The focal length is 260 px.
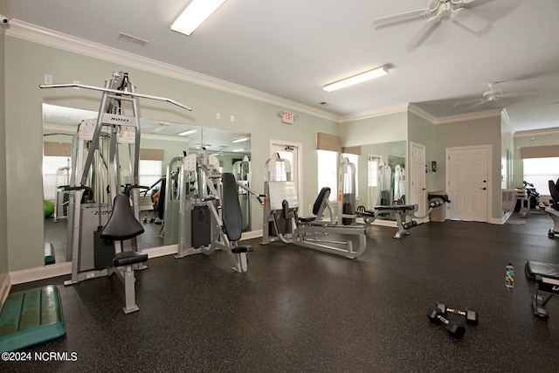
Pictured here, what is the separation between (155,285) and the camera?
2764 millimetres

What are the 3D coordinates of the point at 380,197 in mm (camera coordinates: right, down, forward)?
(2488, 280, 6379)

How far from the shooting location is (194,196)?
4.04 m

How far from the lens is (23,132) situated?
2836 millimetres

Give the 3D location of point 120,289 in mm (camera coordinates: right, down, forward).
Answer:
(-1613, 1048, 2631)

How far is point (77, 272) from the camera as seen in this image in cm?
279

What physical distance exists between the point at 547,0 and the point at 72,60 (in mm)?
5156

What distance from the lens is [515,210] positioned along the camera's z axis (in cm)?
906

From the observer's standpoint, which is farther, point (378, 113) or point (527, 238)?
point (378, 113)

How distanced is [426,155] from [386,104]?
218 centimetres

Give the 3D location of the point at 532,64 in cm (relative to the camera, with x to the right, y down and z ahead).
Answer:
(384, -186, 392)

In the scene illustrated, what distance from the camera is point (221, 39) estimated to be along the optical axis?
321 centimetres

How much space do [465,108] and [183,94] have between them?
6413 millimetres

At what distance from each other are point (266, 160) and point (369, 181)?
3018 millimetres

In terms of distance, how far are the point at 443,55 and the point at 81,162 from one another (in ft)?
15.9

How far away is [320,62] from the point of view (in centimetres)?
385

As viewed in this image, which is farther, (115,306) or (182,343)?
(115,306)

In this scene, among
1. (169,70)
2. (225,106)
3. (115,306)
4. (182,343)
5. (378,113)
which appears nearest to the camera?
(182,343)

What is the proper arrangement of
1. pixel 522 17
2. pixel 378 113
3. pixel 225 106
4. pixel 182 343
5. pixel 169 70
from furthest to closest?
1. pixel 378 113
2. pixel 225 106
3. pixel 169 70
4. pixel 522 17
5. pixel 182 343

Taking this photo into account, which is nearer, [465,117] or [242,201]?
[242,201]

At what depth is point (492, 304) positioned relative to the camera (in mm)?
2289

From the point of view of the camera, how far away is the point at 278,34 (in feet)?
10.2

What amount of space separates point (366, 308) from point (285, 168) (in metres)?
2.97
